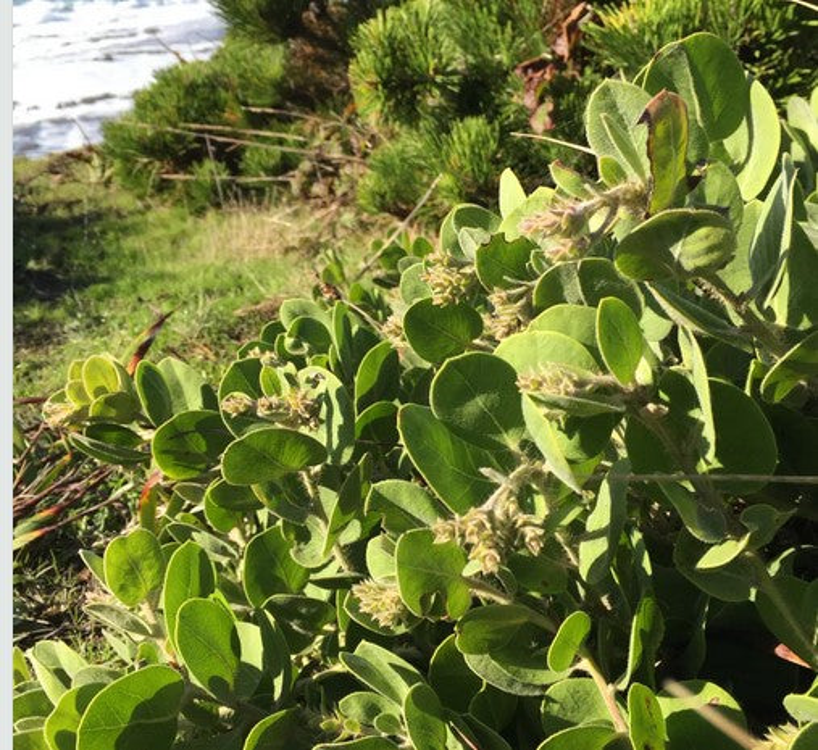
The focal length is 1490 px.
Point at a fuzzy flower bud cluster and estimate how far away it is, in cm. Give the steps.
Location: (583, 220)
Edge pixels: (530, 236), (644, 191)
Span in the image = sqrt((644 - 530)^2 + (236 - 191)^2) = 123 px
True span ≈ 4.1 cm
Distance from the camera = focal length * true span / span in the image = 1490 * 4.1 / 123 = 49.7 cm
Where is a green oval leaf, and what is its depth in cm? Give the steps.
Location: (676, 245)
Edge pixels: (617, 258), (733, 233)
Span in the image = sqrt((733 - 617)^2 + (258 - 233)^2) = 119 px
True span ≈ 3.9 cm
Distance from the camera = focal length * true span / span in the image = 1490 * 3.9 / 119 = 48.8 cm
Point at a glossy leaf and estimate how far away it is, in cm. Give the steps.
Location: (665, 147)
Edge pixels: (663, 208), (667, 91)
Span in the image = sqrt((667 - 663)^2 + (208 - 91)^2) = 117 px
True span ≈ 3.8 cm
Distance from the camera = focal length * true span / span in the image = 1490 * 3.8 / 117 = 48.4 cm
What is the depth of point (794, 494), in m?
0.593
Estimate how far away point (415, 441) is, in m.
0.550
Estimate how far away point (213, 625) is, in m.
0.591
